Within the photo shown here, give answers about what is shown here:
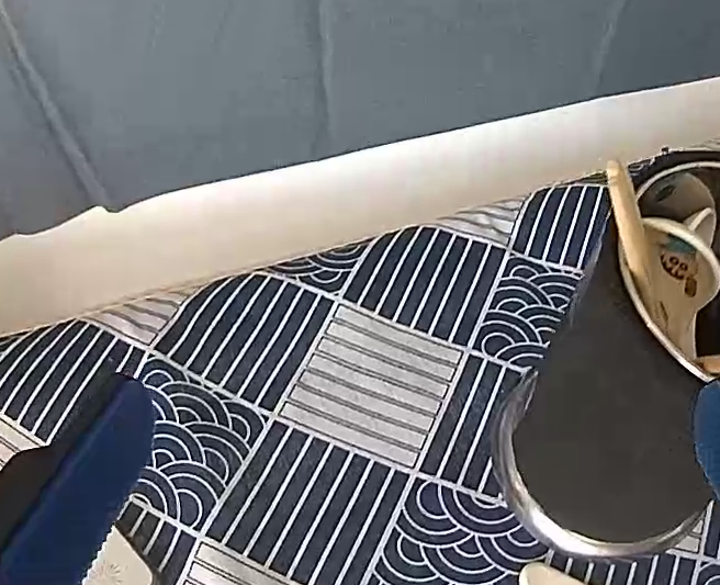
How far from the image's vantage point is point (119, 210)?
0.40 meters

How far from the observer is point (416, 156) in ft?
1.44

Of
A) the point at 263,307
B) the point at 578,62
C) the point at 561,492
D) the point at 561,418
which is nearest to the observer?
the point at 561,418

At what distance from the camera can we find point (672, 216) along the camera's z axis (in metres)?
0.23

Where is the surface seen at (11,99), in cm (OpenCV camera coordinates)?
(-18.5, -9.3, 31.0)

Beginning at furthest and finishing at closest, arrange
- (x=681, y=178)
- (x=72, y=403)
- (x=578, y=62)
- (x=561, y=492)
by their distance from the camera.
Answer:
(x=578, y=62), (x=72, y=403), (x=561, y=492), (x=681, y=178)

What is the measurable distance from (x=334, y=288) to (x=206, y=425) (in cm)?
10.5

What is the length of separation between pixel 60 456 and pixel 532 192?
41.3 cm

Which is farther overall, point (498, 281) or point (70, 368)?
point (498, 281)

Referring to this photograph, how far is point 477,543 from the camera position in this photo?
30.1 centimetres

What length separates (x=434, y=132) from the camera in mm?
434

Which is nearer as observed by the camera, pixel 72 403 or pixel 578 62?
pixel 72 403

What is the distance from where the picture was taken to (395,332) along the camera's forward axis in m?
0.36

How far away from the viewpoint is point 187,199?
1.342ft

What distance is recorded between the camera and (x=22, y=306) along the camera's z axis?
1.311 ft

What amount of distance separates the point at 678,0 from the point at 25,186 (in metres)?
0.44

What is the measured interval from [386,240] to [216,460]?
164mm

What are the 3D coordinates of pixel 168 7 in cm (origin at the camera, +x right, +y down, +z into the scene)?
(-9.6, -13.5, 29.8)

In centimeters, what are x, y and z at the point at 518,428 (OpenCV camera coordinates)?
(7.2, 6.4, 30.5)

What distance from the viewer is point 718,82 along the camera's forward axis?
0.48m

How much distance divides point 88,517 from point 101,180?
1.059 feet

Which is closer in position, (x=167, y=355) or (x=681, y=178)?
(x=681, y=178)

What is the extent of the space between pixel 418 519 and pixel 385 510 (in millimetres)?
16
